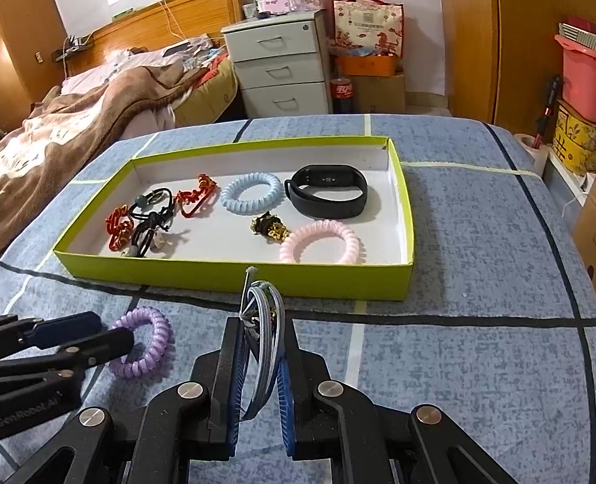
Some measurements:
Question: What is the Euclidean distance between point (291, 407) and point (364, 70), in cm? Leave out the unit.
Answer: 157.4

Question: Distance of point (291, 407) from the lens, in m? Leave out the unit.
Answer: 0.073

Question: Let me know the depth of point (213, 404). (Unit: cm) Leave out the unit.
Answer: 7.2

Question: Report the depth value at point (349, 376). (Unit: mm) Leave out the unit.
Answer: 155

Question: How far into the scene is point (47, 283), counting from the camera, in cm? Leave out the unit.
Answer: 22.8

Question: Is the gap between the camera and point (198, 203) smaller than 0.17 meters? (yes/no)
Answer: No

